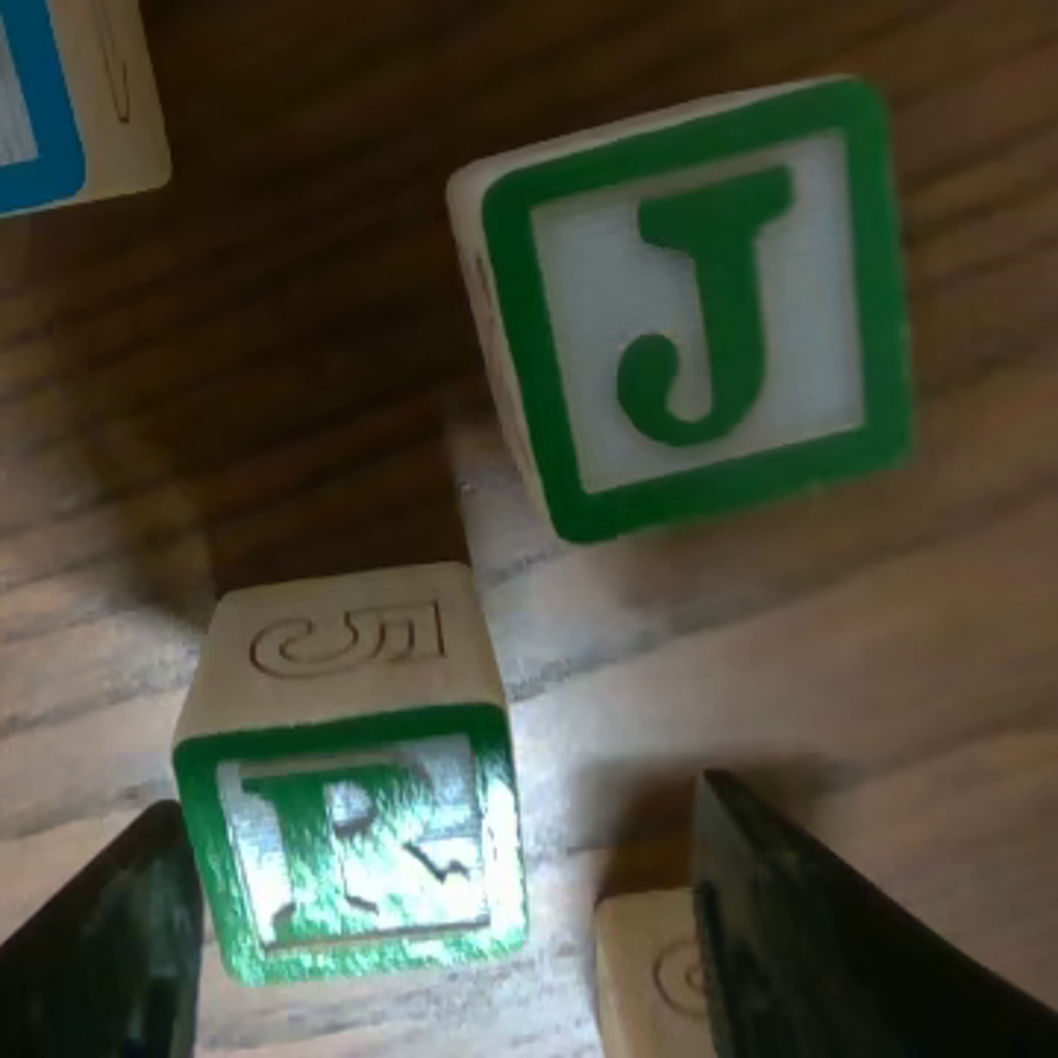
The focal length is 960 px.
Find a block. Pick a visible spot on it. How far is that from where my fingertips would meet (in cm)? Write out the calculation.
Where the fingertips would meet: pixel (417, 874), depth ≈ 9.5 cm
Block: pixel (680, 236), depth ≈ 6.9 cm
Ahead = object depth - fingertip depth = 6.9 - 9.5 = -2.6 cm
Right of the fingertips ≈ 1.9 cm
Down from the fingertips ≈ -5.6 cm
Total distance = √(ahead² + right² + down²) = √((-2.6)² + 1.9² + (-5.6)²) = 6.5 cm
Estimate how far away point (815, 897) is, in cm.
6.8
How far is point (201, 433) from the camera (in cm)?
10.5
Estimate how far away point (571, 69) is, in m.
0.094
